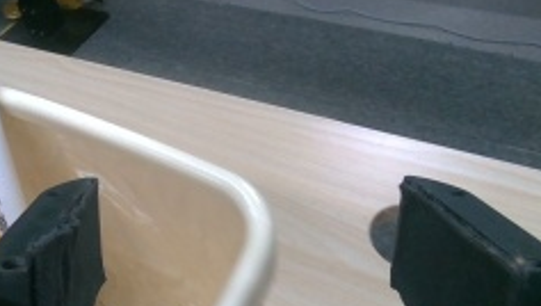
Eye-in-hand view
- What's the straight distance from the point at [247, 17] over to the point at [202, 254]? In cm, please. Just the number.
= 153.2
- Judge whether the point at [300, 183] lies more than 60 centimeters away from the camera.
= No.
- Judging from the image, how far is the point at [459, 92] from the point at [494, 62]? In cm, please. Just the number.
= 17.2
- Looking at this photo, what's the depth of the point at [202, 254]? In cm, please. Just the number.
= 20.9
